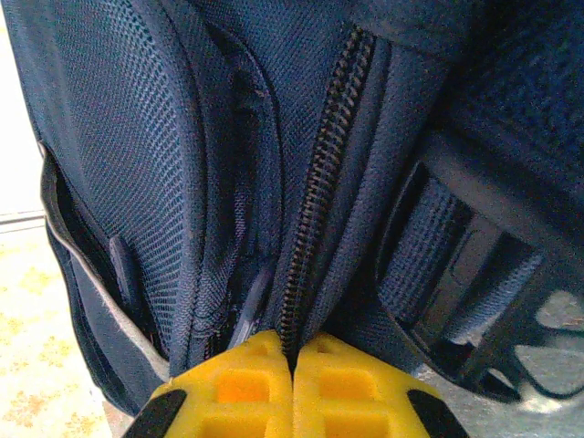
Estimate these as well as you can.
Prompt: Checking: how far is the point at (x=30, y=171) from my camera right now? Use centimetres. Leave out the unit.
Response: 59.8

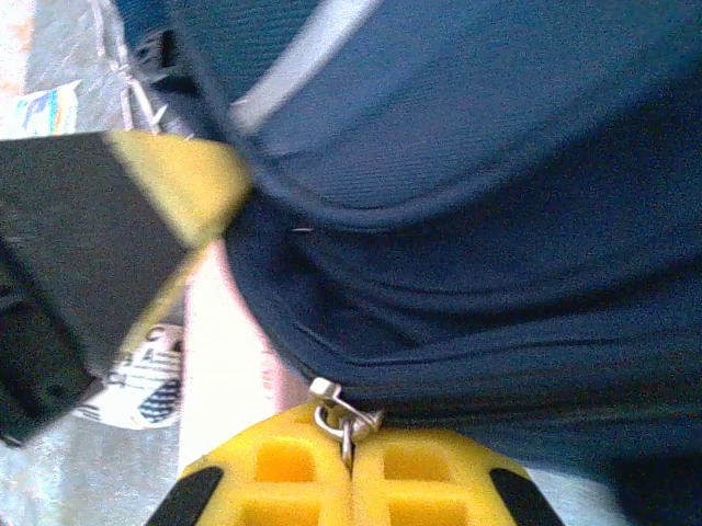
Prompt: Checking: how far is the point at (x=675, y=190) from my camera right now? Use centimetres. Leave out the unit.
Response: 8.0

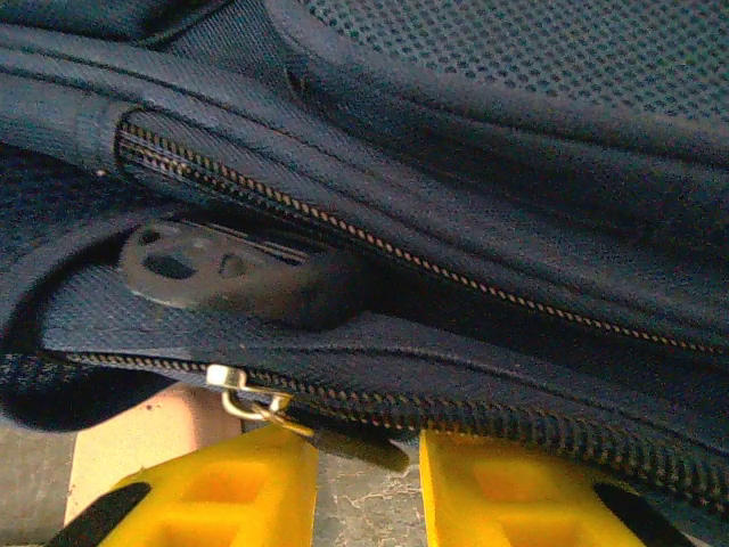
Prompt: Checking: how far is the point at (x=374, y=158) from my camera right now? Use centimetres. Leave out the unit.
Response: 7.4

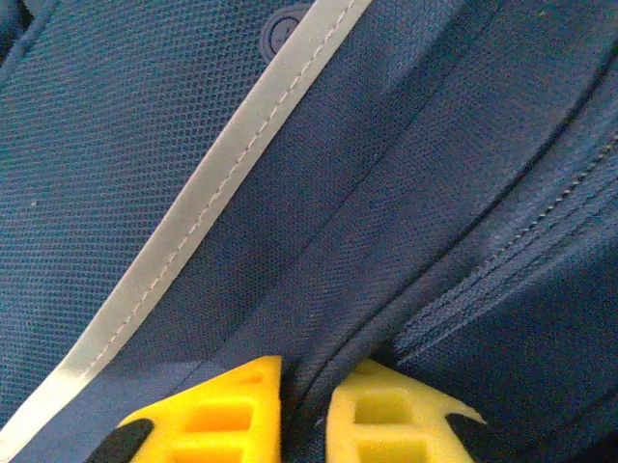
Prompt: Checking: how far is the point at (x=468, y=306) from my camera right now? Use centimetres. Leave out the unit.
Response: 7.2

